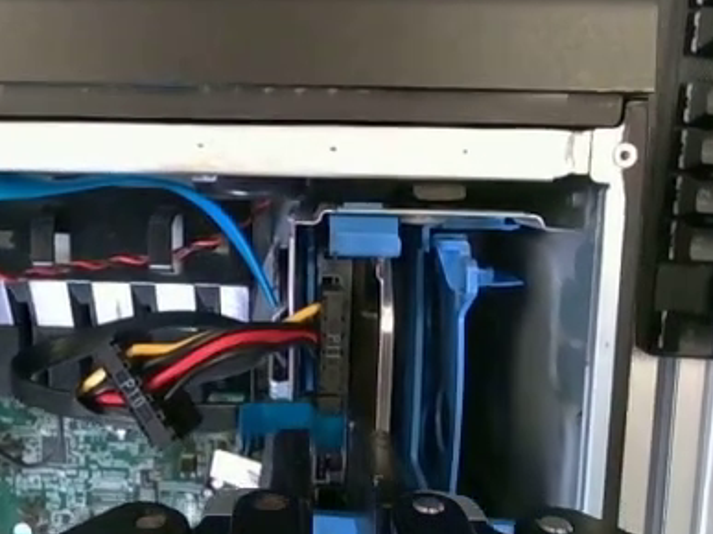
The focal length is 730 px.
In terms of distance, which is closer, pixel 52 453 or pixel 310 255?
pixel 310 255

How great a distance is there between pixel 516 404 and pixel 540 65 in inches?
4.35

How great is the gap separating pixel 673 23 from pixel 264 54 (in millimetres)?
232

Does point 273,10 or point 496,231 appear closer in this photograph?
point 273,10

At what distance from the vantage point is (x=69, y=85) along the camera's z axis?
0.489 feet

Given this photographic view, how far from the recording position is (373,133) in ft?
0.509

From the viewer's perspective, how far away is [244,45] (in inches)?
5.91

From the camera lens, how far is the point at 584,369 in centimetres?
17.7

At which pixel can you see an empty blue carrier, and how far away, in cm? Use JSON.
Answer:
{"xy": [454, 356], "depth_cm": 20.6}

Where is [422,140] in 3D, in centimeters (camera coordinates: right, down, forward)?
(1.4, -2.7, 15.6)

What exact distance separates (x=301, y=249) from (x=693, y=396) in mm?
253

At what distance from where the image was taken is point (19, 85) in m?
0.149

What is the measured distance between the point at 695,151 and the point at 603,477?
181 mm

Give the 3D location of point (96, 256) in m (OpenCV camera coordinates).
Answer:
(-0.081, -0.003, 0.219)

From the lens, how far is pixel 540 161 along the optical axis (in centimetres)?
15.9

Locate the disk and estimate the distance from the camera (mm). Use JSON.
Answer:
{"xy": [360, 339], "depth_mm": 181}

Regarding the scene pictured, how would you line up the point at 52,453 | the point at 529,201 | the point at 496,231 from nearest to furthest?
the point at 529,201, the point at 496,231, the point at 52,453

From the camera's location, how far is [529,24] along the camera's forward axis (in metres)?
0.155

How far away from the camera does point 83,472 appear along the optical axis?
31.8 centimetres
